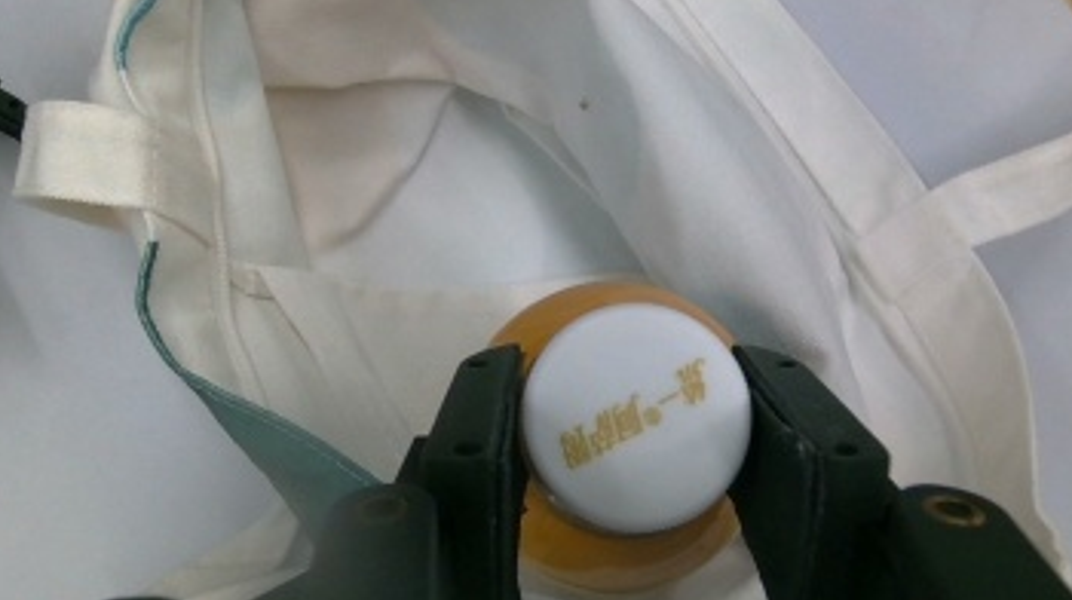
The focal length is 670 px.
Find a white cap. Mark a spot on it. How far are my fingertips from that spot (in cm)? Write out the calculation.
Where the fingertips would meet: at (618, 396), depth ≈ 11.2 cm
White cap: at (635, 405), depth ≈ 8.9 cm
Ahead = object depth - fingertip depth = 8.9 - 11.2 = -2.3 cm
Right of the fingertips ≈ 0.0 cm
Down from the fingertips ≈ 0.0 cm
Distance = √(ahead² + right² + down²) = √((-2.3)² + 0.0² + 0.0²) = 2.3 cm
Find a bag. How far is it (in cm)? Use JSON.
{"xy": [378, 160], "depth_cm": 24.9}
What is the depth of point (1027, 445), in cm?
15.7
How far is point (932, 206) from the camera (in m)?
0.207
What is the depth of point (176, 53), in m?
0.181
